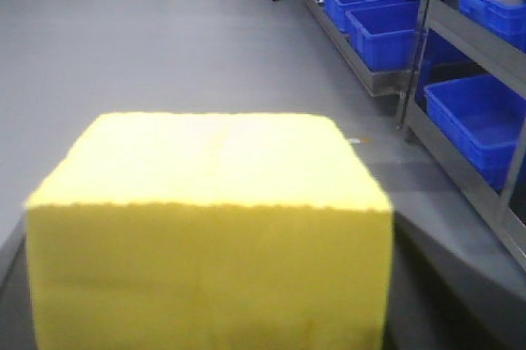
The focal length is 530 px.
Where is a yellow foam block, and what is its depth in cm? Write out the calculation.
Position in the image: (210, 240)
Edge pixels: (26, 244), (392, 244)
Size in pixels = 392 - 26 = 366 px
Physical size ≈ 5.1 cm
Depth = focal length · physical size / size in pixels = 530 · 5.1 / 366 = 7.4 cm
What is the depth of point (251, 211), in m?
0.071
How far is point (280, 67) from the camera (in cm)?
279.7
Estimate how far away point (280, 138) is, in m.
0.092
